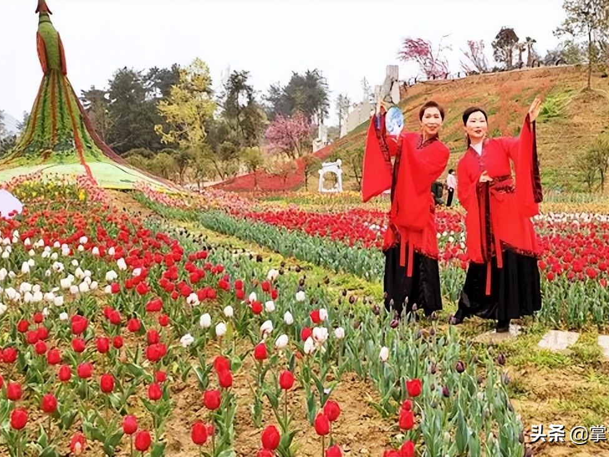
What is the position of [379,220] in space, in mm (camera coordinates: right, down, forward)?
(1368, -142, 10941)

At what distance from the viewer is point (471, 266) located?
16.0 ft

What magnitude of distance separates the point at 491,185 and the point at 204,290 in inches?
91.2

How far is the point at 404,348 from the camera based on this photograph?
3279mm

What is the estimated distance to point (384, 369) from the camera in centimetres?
305

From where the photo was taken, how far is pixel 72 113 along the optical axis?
2024 centimetres

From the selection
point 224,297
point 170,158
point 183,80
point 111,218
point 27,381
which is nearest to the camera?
point 27,381

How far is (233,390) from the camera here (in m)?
3.29

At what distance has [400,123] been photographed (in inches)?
548

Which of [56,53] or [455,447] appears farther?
[56,53]

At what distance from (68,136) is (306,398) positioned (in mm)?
18842

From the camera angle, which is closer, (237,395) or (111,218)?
(237,395)

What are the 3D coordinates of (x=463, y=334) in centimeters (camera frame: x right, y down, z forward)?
(127, 84, 477)

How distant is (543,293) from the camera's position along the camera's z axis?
4972mm

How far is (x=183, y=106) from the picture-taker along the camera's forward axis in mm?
44367

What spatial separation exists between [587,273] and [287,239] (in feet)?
14.9

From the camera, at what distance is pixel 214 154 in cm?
3817

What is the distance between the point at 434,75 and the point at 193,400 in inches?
2136

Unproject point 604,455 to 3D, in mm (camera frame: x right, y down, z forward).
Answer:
(1399, 1056, 2758)

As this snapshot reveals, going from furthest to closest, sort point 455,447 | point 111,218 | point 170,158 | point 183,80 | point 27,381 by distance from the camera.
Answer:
point 183,80 > point 170,158 > point 111,218 > point 27,381 > point 455,447

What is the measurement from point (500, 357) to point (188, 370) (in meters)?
1.66

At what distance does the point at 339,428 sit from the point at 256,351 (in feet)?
1.85

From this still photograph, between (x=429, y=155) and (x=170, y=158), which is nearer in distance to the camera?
(x=429, y=155)
